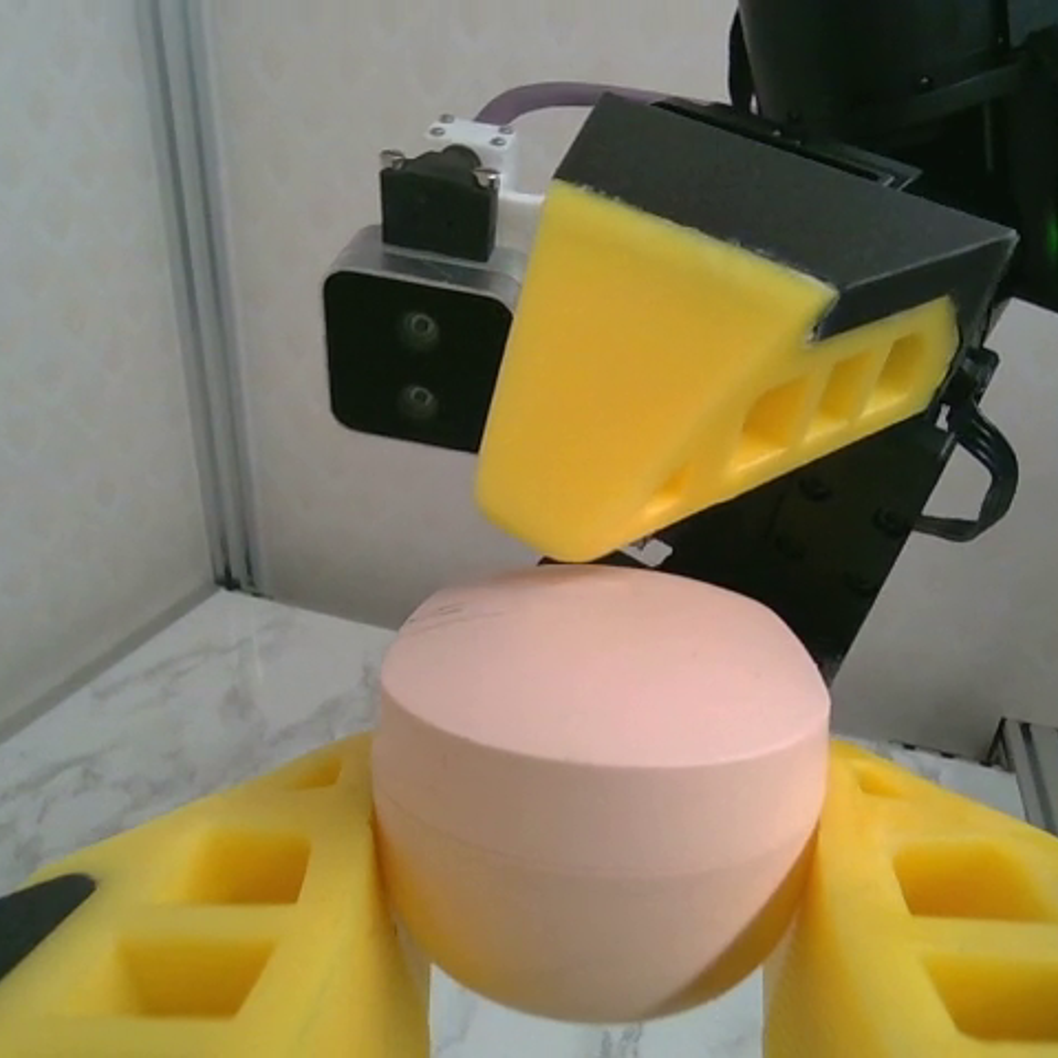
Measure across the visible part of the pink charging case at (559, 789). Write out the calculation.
Actual size ~ 3.5 cm
Opposite edges: (373, 769), (815, 818)
Size in the image = sqrt((815 - 373)**2 + (818 - 769)**2) = 445 px
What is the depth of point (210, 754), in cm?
60.7
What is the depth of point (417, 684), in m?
0.07
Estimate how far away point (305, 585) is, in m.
0.87
